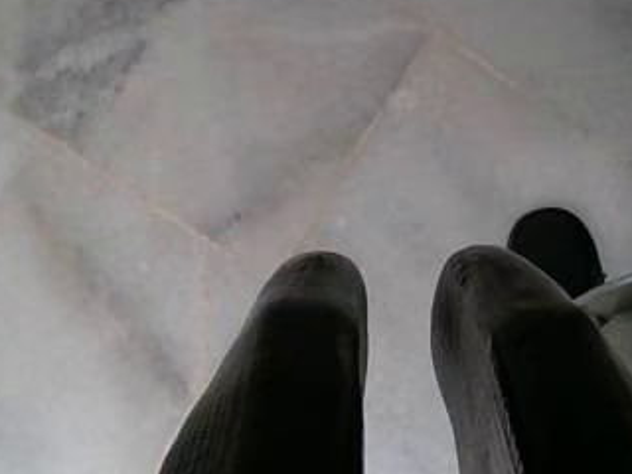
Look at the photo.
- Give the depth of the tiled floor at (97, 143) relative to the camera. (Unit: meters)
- ~0.716 m
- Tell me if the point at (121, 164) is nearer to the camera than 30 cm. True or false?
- false
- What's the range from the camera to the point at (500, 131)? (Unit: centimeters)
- ~63.9 cm
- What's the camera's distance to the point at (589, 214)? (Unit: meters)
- ~0.627 m
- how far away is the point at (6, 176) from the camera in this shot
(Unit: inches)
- ~29.1 in
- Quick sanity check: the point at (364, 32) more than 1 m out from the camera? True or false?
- false
